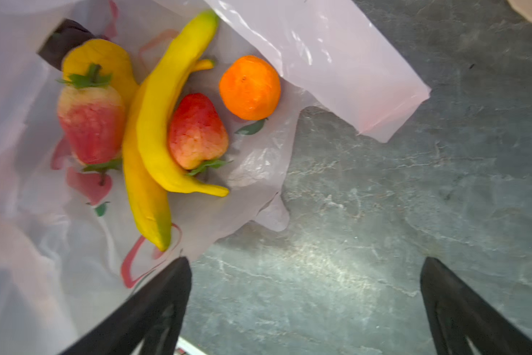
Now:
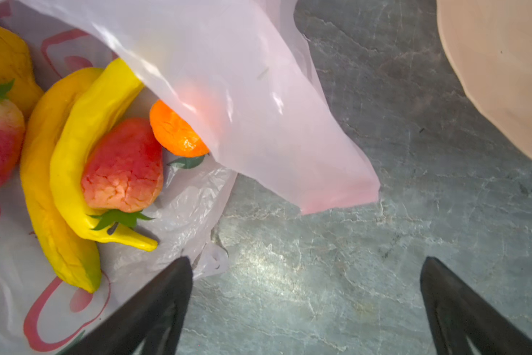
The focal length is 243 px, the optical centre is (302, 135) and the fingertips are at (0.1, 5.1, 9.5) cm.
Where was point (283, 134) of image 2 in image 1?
[331, 47]
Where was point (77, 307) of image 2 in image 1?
[156, 255]
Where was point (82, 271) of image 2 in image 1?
[155, 225]
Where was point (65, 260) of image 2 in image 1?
[143, 214]
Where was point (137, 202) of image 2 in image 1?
[213, 145]
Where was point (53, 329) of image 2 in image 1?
[138, 271]
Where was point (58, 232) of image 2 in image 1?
[141, 189]
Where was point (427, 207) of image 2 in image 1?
[489, 144]
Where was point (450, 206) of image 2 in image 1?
[516, 139]
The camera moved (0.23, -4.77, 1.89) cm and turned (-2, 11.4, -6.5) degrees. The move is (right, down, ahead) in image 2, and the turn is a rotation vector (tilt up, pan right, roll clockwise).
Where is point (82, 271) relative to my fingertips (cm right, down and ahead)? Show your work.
In image 1: (155, 225)
Lens distortion: small
With the camera's turn undone = (155, 225) rotated by (2, -11.4, 6.5) degrees = (70, 207)
Disparity in y = 207 - 271 = -64 px
Pixels from centre = 207 - 135 = 72 px
Depth = (focal length * move down - pixels from centre * move ahead) / disparity = (243 * (-4.77) - 72 * 1.89) / (-64) = (-1159.11 - 136.08) / (-64) = -1295.19 / (-64) = 20.2 cm
Right of the camera ~ -18.4 cm
Down from the camera ~ 10.5 cm
From the fingertips = (right, down, depth) - fingertips = (-18.4, 10.5, 20.2) - (0.1, 5.1, 9.5) = (-18.5, 5.4, 10.7) cm
Between the fingers? no
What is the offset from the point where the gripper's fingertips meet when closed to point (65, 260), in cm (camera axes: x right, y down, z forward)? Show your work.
In image 1: (143, 214)
Lens distortion: small
With the camera's turn undone = (143, 214) rotated by (2, -11.4, 6.5) degrees = (55, 193)
Disparity in y = 193 - 260 = -67 px
Pixels from centre = 193 - 135 = 58 px
Depth = (focal length * move down - pixels from centre * move ahead) / disparity = (243 * (-4.77) - 58 * 1.89) / (-67) = (-1159.11 - 109.62) / (-67) = -1268.73 / (-67) = 18.9 cm
Right of the camera ~ -18.5 cm
Down from the camera ~ 9.2 cm
From the fingertips = (right, down, depth) - fingertips = (-18.5, 9.2, 18.9) - (0.1, 5.1, 9.5) = (-18.6, 4.1, 9.4) cm
Between the fingers? no
